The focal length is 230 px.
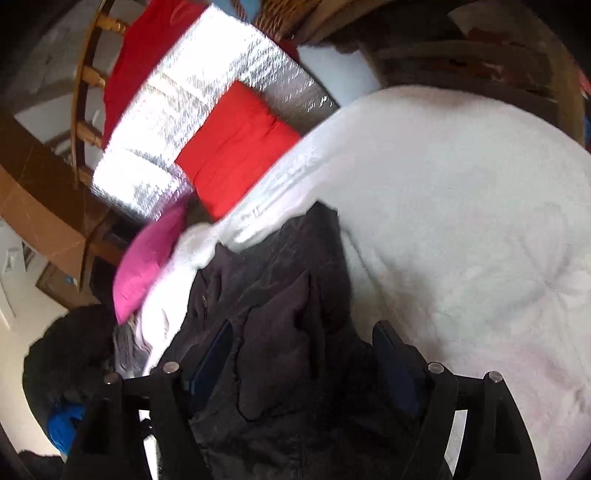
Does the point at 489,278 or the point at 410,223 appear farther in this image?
the point at 410,223

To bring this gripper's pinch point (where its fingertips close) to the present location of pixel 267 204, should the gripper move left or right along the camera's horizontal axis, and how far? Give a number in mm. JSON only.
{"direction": "left", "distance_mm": 64}

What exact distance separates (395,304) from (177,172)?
988mm

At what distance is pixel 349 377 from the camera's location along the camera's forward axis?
0.478ft

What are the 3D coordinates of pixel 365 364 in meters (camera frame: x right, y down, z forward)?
(0.048, 0.076, 0.148)

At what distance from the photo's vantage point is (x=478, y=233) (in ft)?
0.457

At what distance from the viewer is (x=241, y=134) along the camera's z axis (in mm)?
642

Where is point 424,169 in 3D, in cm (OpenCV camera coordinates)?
(13.8, -9.9, 20.7)

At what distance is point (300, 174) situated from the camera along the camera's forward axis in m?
0.419

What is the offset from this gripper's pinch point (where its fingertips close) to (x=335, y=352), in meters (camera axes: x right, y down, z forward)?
(0.026, 0.032, 0.026)

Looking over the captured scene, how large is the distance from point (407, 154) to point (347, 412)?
27.9cm

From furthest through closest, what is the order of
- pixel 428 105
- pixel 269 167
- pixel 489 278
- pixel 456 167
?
pixel 269 167 → pixel 428 105 → pixel 456 167 → pixel 489 278

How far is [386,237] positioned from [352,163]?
0.161 m

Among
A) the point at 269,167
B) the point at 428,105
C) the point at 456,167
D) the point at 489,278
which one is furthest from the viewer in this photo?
the point at 269,167

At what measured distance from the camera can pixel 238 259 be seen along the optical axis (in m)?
0.375

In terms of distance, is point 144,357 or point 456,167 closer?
point 456,167

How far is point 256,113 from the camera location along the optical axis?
62.1 centimetres

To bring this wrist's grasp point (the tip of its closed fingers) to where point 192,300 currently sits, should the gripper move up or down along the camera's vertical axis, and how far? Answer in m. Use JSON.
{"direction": "down", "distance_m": 0.049}

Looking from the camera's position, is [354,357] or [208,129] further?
[208,129]

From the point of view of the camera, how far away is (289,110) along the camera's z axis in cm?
73.9

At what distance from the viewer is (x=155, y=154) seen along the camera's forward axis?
2.448 ft

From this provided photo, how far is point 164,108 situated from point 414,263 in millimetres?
973

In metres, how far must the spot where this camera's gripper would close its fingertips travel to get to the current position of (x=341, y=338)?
0.051

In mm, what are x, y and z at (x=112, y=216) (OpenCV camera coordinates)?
(-949, -222, 850)

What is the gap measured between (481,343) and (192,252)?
65.3 cm

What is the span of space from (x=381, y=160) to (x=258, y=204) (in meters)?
0.294

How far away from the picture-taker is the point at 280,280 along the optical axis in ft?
0.791
